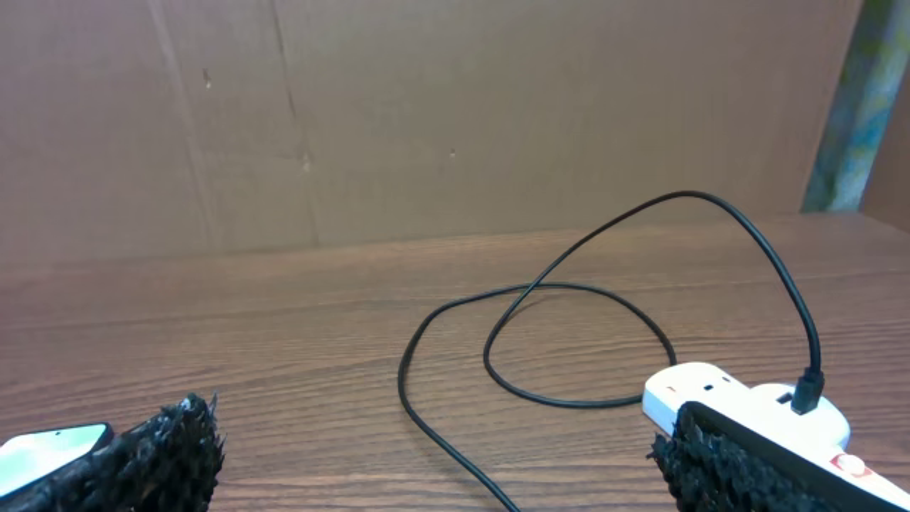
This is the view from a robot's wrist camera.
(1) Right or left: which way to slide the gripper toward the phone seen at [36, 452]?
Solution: left
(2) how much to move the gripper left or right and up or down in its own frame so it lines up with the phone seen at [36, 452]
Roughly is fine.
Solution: left 30 centimetres; down 20 centimetres
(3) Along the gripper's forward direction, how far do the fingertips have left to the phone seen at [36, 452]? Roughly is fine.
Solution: 17 centimetres
